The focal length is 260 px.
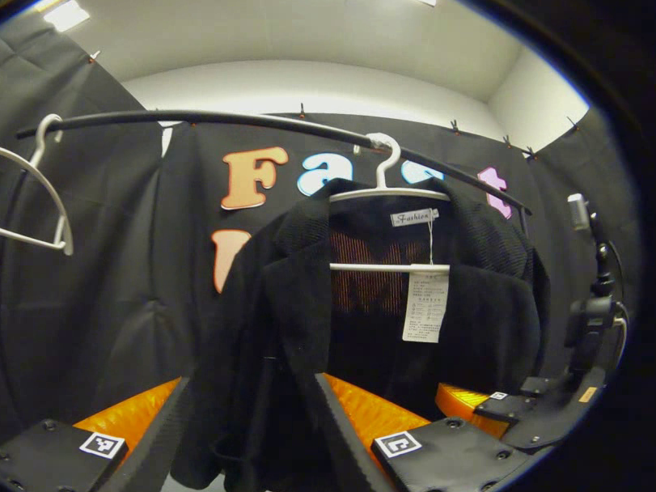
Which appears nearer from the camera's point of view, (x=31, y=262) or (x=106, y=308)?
(x=31, y=262)

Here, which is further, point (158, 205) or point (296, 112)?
point (296, 112)

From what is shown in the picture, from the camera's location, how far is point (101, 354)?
0.533m

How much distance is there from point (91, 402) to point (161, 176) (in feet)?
3.593

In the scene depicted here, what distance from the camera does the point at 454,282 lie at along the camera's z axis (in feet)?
0.719

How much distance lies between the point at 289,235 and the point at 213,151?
0.939 meters

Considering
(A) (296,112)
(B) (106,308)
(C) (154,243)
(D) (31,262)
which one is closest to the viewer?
(D) (31,262)

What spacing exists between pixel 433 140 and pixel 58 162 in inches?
58.66

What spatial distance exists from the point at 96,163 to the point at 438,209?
3.129 ft

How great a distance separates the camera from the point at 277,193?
94.6 centimetres

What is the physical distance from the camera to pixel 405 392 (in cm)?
20.6

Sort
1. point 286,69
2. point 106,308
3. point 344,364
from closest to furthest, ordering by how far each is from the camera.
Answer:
1. point 344,364
2. point 106,308
3. point 286,69

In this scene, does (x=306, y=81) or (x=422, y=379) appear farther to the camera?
(x=306, y=81)

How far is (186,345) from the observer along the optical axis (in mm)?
840

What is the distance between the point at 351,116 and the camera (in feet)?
3.516

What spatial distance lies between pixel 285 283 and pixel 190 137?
1131 millimetres

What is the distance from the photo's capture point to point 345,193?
0.304m

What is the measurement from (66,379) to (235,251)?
2.613 feet

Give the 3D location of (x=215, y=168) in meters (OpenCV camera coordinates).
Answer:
(-0.444, -0.374, 0.954)

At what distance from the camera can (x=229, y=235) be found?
89.8cm

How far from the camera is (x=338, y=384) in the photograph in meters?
0.126

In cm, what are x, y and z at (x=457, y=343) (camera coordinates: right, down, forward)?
(12.1, 9.0, 19.4)

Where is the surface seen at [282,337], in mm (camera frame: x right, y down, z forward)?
(-41, 102, 239)
